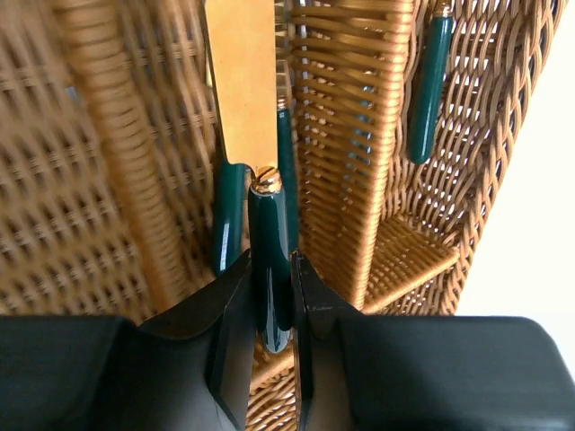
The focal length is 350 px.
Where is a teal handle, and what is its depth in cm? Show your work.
Pixel: (426, 101)
Edge pixels: (416, 163), (440, 17)
Size in the image = √((440 − 416)² + (163 − 17)²) = 148 px
Physical size ≈ 8.0 cm
Distance from the camera = focal length × physical size ÷ size in the image = 350 × 8.0 ÷ 148 = 18.9 cm
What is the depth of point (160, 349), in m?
0.05
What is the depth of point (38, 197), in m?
0.12
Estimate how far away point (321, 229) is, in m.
0.18
